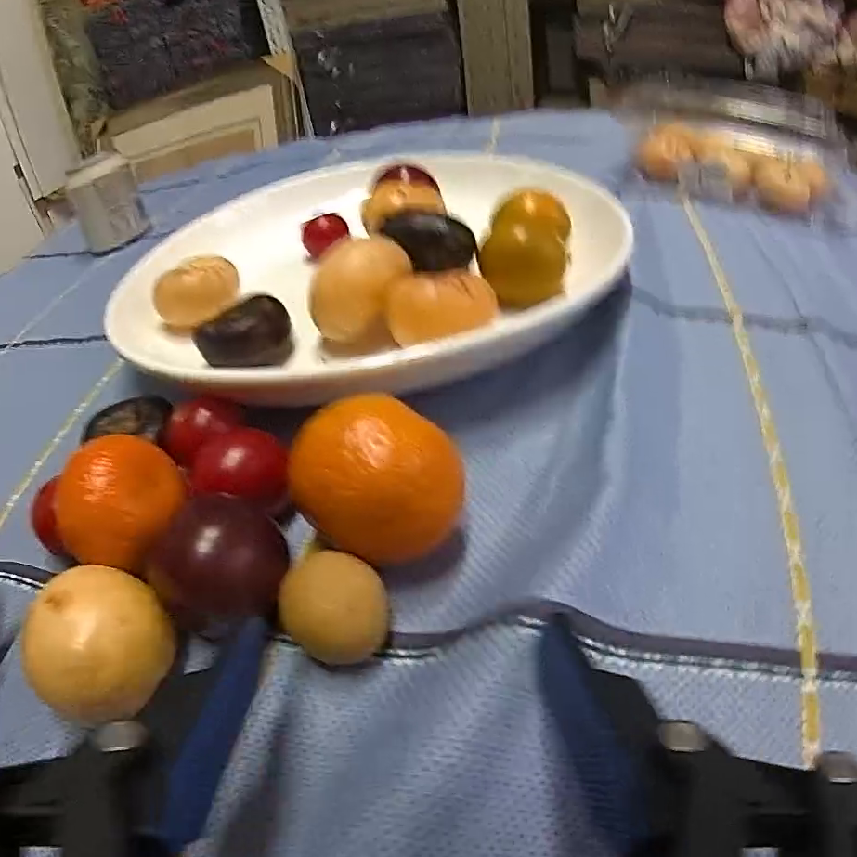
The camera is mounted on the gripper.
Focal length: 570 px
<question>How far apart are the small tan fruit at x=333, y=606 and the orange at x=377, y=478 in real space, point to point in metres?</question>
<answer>Roughly 0.033 m in a straight line.</answer>
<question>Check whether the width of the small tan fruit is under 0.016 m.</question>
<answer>no</answer>
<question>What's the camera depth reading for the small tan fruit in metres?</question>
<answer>Close to 0.135 m.</answer>
